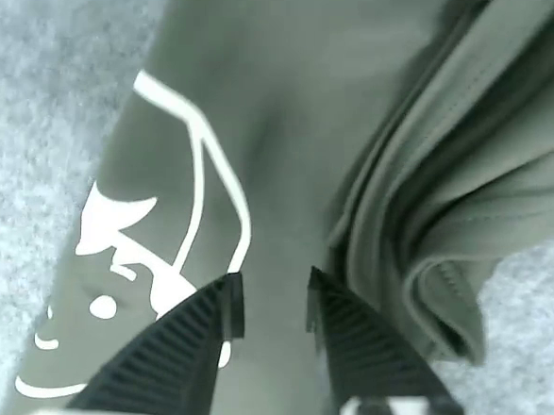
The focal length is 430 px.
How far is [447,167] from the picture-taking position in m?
0.130

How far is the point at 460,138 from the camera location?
12.9 centimetres

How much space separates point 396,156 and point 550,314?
0.083 meters

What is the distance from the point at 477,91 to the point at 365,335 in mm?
76

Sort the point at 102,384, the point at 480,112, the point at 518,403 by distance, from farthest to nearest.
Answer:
the point at 518,403
the point at 480,112
the point at 102,384

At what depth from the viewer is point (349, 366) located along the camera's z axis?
9.2 centimetres

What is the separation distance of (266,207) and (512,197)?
75 millimetres

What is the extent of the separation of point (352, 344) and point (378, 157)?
0.197 feet

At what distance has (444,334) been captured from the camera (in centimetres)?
14.4

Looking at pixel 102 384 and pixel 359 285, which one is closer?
pixel 102 384

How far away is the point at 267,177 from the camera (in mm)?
145

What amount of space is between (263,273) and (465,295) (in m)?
0.068

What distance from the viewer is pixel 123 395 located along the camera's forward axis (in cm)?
8.4

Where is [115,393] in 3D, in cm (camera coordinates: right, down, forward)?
(-3.2, 3.7, 8.4)

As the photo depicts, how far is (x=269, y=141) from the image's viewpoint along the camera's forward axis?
141 mm

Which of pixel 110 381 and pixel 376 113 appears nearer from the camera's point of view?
pixel 110 381

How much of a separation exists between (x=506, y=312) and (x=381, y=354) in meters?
0.080

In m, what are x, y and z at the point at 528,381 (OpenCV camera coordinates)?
(0.097, 0.067, 0.168)

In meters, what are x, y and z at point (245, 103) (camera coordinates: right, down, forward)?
(-0.010, -0.033, 0.137)

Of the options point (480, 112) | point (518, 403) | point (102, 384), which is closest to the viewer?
point (102, 384)

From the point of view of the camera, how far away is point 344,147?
0.449ft

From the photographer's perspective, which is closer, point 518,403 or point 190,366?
point 190,366

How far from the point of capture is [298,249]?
15.1 centimetres
